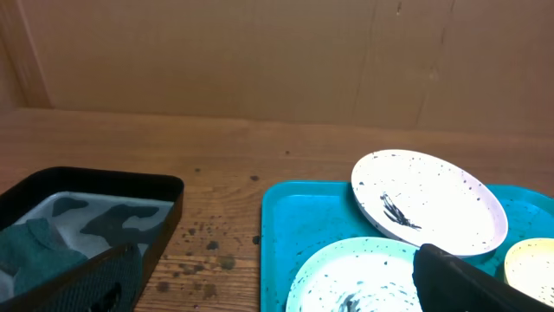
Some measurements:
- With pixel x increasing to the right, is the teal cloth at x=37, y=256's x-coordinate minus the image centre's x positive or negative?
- Negative
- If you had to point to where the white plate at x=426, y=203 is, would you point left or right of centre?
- Right
